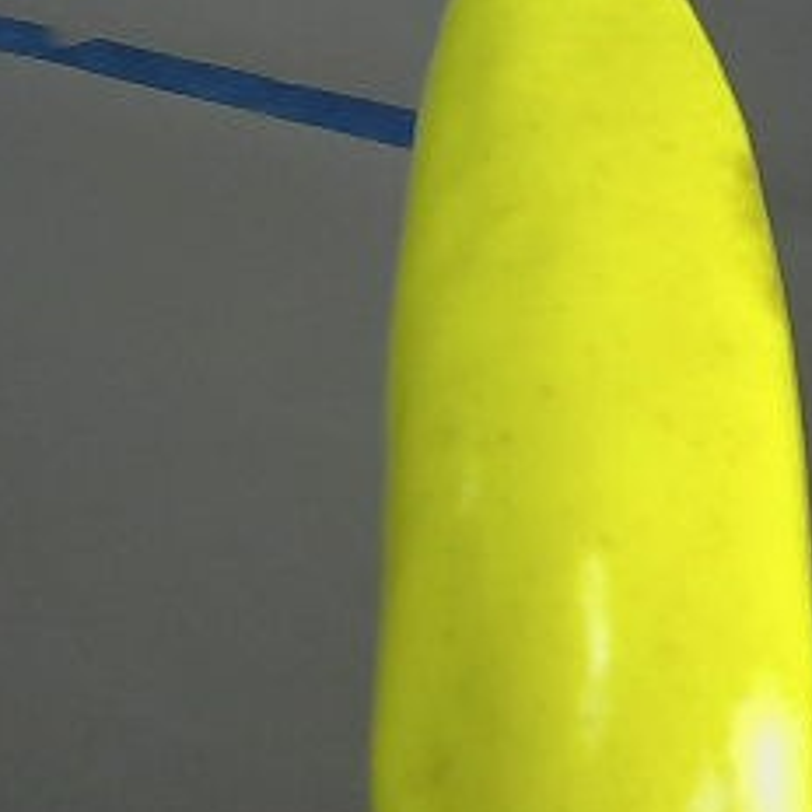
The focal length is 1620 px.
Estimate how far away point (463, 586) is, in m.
0.132
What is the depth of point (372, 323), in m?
0.407
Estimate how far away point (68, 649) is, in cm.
42.3
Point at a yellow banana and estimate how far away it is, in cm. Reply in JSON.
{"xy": [596, 691], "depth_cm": 12.2}
